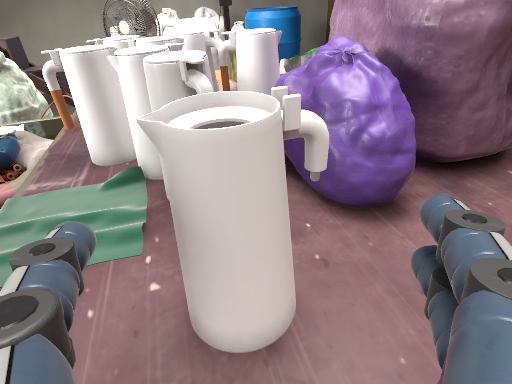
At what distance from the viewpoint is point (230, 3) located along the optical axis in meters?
2.151

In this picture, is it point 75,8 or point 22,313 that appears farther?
point 75,8

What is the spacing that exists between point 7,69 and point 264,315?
2426 mm

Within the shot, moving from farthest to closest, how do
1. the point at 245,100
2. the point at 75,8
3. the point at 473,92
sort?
the point at 75,8, the point at 473,92, the point at 245,100

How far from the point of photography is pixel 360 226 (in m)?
0.489

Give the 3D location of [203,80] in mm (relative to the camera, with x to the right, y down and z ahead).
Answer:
(-74, -158, 433)

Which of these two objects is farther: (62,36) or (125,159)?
(62,36)

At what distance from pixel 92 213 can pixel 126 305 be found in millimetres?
227

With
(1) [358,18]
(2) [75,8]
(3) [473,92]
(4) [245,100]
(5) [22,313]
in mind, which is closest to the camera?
(5) [22,313]

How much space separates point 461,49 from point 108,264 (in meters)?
0.646

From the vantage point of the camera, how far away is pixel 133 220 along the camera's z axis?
53.5 cm

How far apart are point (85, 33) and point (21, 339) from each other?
4.611 metres

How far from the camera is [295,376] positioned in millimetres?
303

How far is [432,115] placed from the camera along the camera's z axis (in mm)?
573

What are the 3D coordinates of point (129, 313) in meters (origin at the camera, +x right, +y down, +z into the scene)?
(-0.156, 0.150, 0.376)

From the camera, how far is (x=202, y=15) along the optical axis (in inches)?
134.84

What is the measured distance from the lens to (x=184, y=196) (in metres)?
0.242

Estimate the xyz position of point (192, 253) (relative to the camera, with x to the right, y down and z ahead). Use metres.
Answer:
(-0.057, 0.055, 0.272)

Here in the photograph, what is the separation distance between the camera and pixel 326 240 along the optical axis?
466mm

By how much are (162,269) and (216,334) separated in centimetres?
15.5

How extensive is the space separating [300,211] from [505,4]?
44.2 cm

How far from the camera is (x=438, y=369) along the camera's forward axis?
0.986 feet

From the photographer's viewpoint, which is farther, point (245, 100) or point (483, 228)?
point (245, 100)
